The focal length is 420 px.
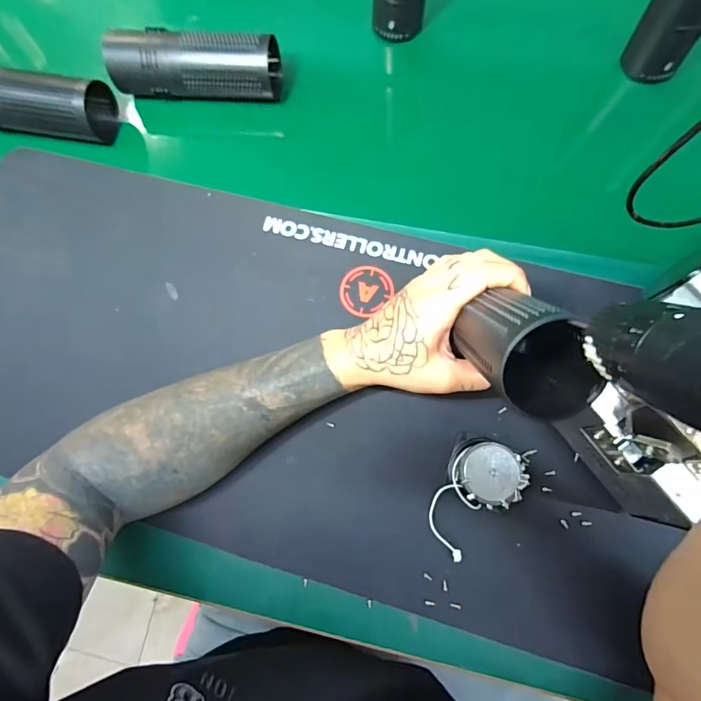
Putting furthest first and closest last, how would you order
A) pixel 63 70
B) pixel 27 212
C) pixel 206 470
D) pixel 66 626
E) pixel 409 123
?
1. pixel 63 70
2. pixel 409 123
3. pixel 27 212
4. pixel 206 470
5. pixel 66 626

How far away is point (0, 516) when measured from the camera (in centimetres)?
23.5

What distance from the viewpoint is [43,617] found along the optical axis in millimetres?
216

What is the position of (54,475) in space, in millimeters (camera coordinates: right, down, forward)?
(-184, 78, 263)

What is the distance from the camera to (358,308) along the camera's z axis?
0.380 m

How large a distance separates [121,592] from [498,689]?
0.920m

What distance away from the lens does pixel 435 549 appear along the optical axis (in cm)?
32.5

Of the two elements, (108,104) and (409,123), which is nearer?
(108,104)

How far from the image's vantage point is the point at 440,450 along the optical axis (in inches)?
13.58

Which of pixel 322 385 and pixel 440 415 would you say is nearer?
pixel 322 385

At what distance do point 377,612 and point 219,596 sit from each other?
0.126 m

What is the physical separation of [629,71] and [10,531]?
2.115ft

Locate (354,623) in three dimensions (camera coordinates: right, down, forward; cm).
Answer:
(0.3, 20.8, 32.4)

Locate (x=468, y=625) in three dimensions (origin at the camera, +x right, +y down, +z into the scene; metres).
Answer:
(0.088, 0.204, 0.315)

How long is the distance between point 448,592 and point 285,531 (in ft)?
0.434

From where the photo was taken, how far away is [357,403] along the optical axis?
0.356m

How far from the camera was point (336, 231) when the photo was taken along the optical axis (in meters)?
0.401

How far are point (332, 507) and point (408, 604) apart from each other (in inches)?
3.55

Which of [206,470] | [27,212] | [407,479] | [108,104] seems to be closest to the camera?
[206,470]

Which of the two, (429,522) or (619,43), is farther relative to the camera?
(619,43)

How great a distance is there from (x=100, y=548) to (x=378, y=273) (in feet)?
0.957

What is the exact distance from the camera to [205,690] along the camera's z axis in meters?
0.213

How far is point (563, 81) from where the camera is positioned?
0.476 meters
